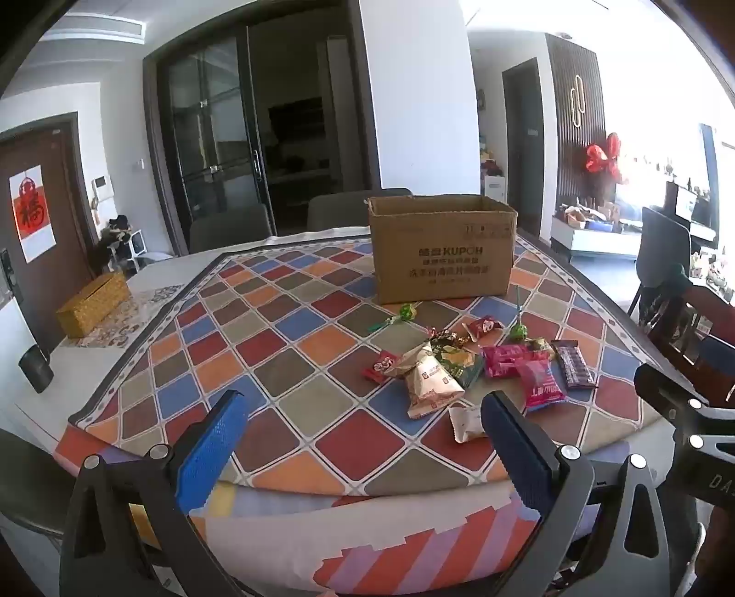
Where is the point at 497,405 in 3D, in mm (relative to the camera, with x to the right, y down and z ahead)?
(48, 34, 90)

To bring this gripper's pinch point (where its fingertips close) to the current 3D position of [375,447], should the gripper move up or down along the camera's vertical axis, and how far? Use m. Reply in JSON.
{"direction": "down", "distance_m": 0.096}

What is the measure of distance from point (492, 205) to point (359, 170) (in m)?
1.335

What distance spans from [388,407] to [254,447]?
5.95 inches

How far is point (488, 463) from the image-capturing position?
0.209 metres

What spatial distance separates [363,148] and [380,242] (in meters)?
1.349

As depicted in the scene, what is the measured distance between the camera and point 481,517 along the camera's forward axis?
17.1 centimetres

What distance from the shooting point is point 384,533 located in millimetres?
175

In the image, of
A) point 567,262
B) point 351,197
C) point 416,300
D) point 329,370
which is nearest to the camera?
point 329,370

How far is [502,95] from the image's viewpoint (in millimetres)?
2445

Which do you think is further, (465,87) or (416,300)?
(465,87)

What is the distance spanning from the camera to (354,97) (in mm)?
1305

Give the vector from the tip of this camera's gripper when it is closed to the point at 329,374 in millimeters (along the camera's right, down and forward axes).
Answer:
(-43, 43, 213)

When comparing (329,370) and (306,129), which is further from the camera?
(306,129)

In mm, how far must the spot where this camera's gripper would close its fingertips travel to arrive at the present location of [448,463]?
156

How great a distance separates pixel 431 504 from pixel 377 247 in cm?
33.6

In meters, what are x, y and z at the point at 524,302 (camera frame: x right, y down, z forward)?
(0.275, -0.017, 0.429)

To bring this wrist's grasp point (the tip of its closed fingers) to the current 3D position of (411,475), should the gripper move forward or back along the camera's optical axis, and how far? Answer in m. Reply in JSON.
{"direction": "forward", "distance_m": 0.087}

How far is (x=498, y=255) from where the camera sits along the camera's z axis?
0.407 meters

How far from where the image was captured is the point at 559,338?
0.341 meters

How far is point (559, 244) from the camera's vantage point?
7.024ft

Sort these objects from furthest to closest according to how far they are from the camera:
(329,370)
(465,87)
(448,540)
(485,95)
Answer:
(485,95) → (465,87) → (329,370) → (448,540)

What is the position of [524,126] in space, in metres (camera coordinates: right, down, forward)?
(2.017, -2.340, 2.569)

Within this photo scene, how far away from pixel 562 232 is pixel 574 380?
8.044 feet

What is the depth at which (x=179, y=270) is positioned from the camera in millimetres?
794

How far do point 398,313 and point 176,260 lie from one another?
0.946m
